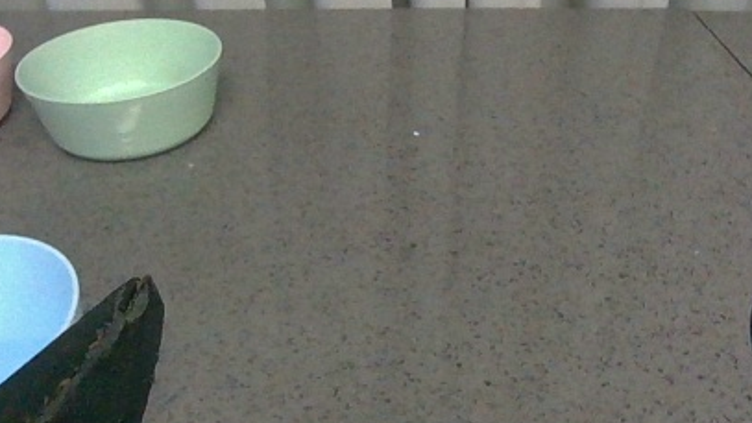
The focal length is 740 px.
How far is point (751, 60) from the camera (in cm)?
53.2
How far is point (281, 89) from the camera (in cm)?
49.9
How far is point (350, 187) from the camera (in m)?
0.40
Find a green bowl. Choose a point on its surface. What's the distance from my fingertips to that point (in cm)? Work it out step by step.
Where the fingertips would meet: pixel (435, 292), depth ~ 10.0 cm
Green bowl: pixel (78, 72), depth ~ 47.1 cm
Forward = object depth - fingertip depth = 47.1 - 10.0 = 37.1 cm
Right of the fingertips ~ -20.0 cm
Down from the fingertips ~ -5.7 cm
Distance = sqrt(forward**2 + right**2 + down**2) = sqrt(37.1**2 + (-20.0)**2 + (-5.7)**2) = 42.5 cm
